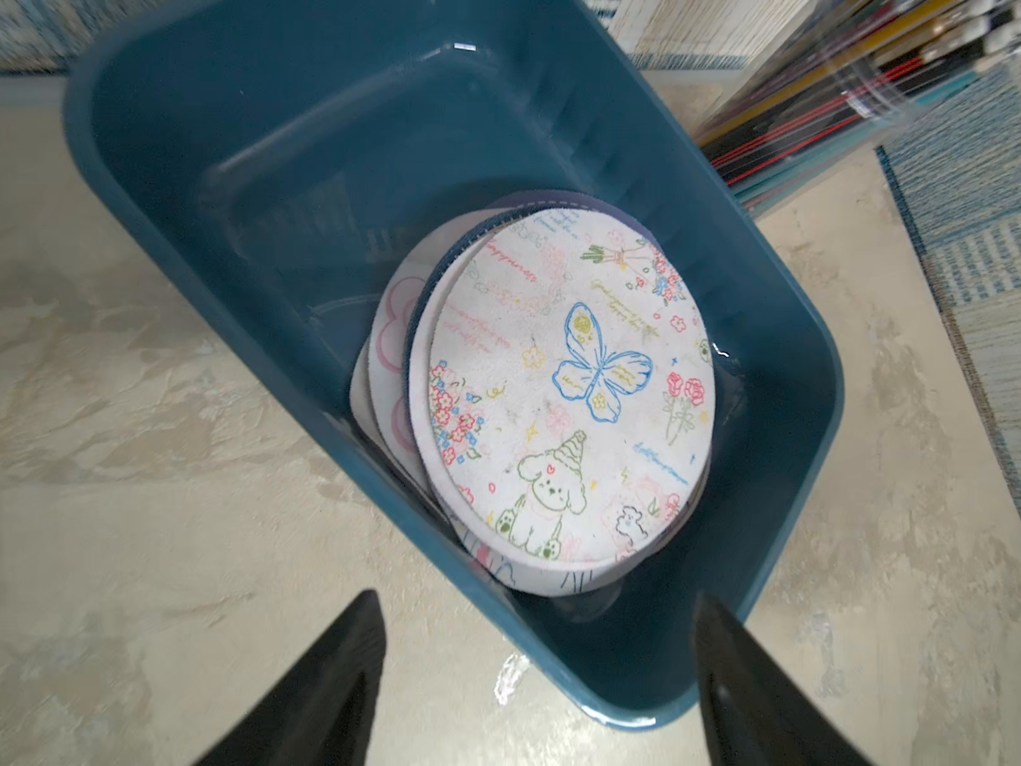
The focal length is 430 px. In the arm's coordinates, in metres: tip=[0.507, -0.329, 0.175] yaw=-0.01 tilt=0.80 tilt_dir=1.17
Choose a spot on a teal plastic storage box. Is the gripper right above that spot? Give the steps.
Teal plastic storage box: pixel (223, 165)
Going straight down, the gripper lands at: (467, 555)
Gap right in the picture ≈ -0.129 m
Gap up in the picture ≈ 0.176 m
Picture right, in the arm's axes = (cos(yaw), sin(yaw)) = (cos(-0.01), sin(-0.01)) = (1.000, -0.010)
Picture up, in the arm's axes = (-sin(yaw), cos(yaw)) = (0.010, 1.000)
Move = gap right × picture right + gap up × picture up = -0.129 × (1.000, -0.010) + 0.176 × (0.010, 1.000) = (-0.127, 0.177) m
Target = tip + move = (0.507, -0.329) + (-0.127, 0.177) = (0.380, -0.152) m
Distance to move = √((-0.127)² + 0.177²) = 0.218 m
Lined up (within 0.02 m)? 0.218 ≥ 0.02, so no
